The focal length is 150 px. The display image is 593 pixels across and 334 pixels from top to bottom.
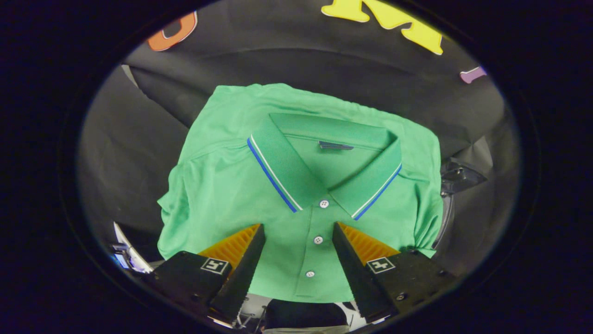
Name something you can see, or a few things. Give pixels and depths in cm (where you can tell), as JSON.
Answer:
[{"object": "small dark tag", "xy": [335, 146], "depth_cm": 14.0}, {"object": "hinge-like fitting", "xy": [456, 178]}, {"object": "button placket", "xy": [317, 240], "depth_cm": 12.1}]

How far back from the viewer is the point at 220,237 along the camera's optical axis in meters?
0.119

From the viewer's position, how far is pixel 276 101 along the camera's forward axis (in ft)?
0.526

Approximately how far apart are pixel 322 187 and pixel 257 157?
6.9 cm

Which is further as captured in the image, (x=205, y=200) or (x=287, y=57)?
(x=287, y=57)

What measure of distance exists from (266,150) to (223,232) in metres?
0.104

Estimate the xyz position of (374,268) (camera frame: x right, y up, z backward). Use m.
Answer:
(0.042, -0.065, -0.058)

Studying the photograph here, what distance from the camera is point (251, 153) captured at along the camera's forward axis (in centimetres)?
14.3

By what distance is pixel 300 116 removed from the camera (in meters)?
0.149

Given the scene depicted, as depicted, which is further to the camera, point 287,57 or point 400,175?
point 287,57

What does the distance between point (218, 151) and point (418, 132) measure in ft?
0.866

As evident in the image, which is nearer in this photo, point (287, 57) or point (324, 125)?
point (324, 125)

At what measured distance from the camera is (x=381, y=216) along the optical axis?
0.129 metres

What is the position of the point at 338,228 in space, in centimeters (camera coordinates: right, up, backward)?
(3.3, -6.0, -11.7)

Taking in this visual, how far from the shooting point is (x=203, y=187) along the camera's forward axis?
0.131 meters

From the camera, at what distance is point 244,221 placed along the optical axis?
125 mm

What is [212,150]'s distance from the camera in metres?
0.143

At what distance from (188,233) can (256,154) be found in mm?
132
